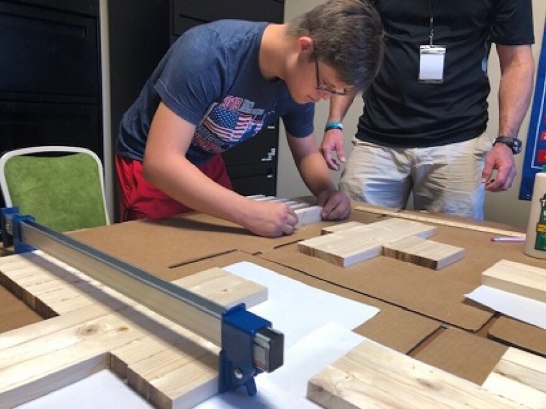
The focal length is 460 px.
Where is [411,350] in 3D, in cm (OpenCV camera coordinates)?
(17, 18, 56)

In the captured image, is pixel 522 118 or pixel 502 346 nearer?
pixel 502 346

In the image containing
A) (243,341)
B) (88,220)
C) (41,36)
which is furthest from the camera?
(41,36)

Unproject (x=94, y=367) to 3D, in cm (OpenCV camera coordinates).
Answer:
(-19, 17, 49)

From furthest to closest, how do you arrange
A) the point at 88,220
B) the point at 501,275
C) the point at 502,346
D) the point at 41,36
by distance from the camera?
the point at 41,36 > the point at 88,220 > the point at 501,275 > the point at 502,346

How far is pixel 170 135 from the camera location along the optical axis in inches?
40.0

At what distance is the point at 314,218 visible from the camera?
1.20 m

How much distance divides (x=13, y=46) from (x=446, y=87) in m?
1.91

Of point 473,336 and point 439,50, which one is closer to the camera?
point 473,336

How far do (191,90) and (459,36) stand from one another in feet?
3.21

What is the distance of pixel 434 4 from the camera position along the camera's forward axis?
1.51 m

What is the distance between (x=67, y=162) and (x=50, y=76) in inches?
42.7

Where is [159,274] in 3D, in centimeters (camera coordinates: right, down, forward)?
(-19, 12, 77)

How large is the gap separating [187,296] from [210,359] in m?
0.07

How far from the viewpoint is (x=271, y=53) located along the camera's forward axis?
1.09 m

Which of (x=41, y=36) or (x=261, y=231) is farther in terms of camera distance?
(x=41, y=36)

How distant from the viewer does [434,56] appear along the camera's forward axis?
1.50 metres

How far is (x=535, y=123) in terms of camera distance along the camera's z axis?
7.49 ft

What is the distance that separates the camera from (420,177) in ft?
5.13

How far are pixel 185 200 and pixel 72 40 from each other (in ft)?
5.63

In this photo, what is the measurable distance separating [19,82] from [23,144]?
0.97 ft

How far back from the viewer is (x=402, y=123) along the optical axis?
1.55 m

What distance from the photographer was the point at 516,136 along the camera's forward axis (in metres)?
1.43
